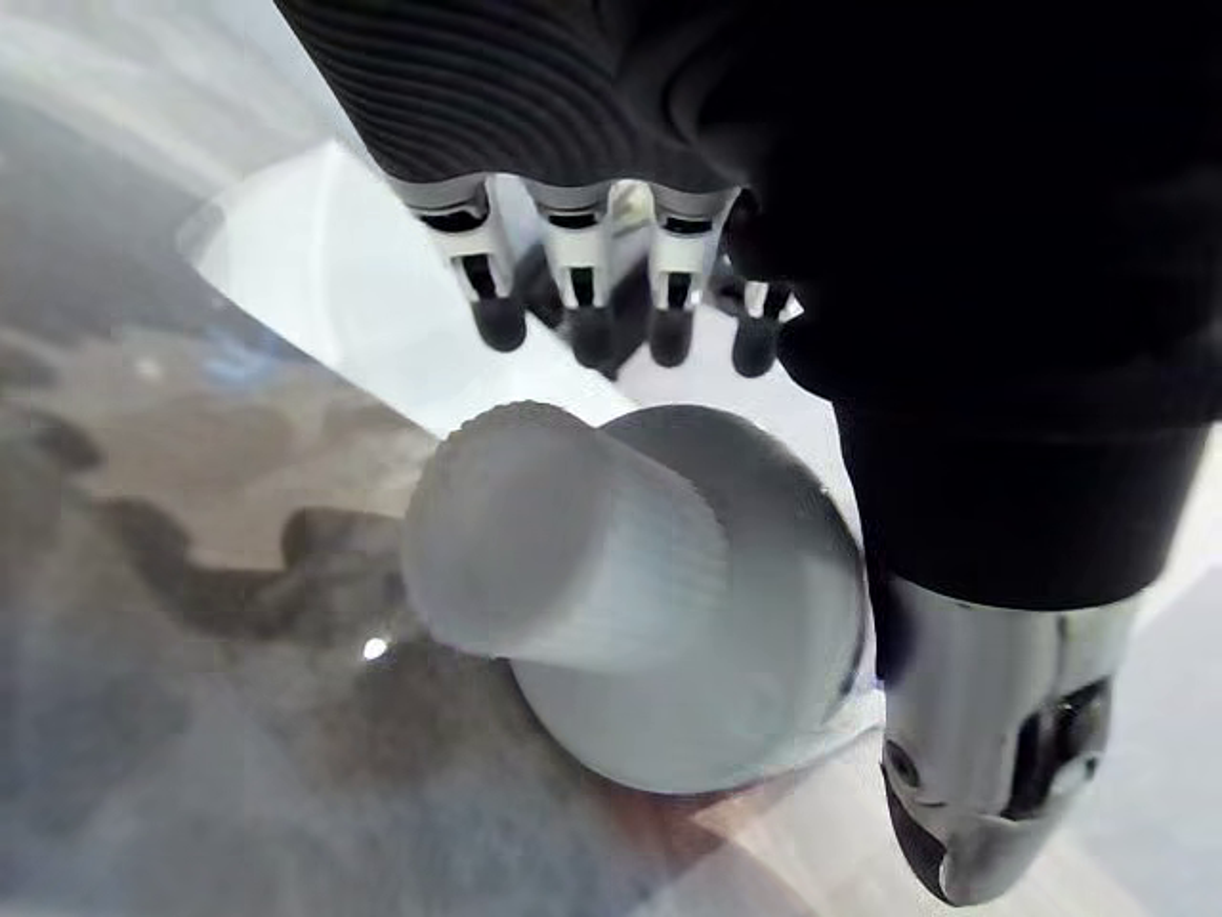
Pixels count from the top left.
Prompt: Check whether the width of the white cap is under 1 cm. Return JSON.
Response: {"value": false}

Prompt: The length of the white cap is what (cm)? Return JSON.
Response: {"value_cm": 3.5}

